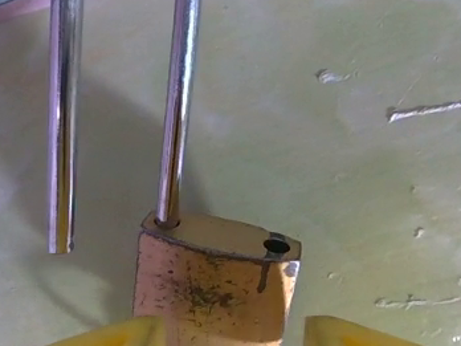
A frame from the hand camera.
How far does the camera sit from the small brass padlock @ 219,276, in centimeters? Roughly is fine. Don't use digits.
Nine centimetres
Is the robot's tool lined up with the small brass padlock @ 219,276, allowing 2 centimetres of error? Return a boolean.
True
